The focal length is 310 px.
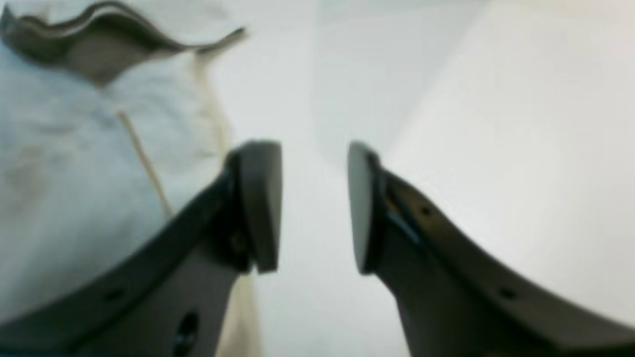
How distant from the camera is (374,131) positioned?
9.91 inches

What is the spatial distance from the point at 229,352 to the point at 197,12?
0.269 m

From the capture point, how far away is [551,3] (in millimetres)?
337

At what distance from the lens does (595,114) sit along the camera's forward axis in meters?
0.289

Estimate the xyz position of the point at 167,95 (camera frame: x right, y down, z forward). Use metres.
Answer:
(-0.115, -0.063, 0.238)

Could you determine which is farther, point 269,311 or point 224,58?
point 224,58

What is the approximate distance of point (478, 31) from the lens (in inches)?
12.09

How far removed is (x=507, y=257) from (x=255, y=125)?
21.2 cm

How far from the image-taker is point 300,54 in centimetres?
27.0

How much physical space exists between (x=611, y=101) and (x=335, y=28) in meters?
0.271

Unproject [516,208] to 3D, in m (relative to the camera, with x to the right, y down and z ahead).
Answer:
(0.155, 0.024, 0.243)

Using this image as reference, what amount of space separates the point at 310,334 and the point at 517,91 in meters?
0.273

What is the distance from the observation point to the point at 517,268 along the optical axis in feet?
0.742

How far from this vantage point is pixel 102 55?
9.53 inches

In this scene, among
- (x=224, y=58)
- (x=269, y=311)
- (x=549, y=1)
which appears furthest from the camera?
(x=549, y=1)

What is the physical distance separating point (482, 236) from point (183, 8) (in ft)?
1.011

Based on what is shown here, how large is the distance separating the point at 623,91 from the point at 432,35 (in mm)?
196

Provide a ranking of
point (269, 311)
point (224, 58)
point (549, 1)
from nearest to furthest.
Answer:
1. point (269, 311)
2. point (224, 58)
3. point (549, 1)

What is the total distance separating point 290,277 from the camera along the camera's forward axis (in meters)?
0.204

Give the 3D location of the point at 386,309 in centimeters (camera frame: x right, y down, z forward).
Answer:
(4.6, 8.7, 20.5)

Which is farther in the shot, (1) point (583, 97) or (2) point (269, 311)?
(1) point (583, 97)

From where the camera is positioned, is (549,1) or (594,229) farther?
(549,1)

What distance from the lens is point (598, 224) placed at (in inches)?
9.78
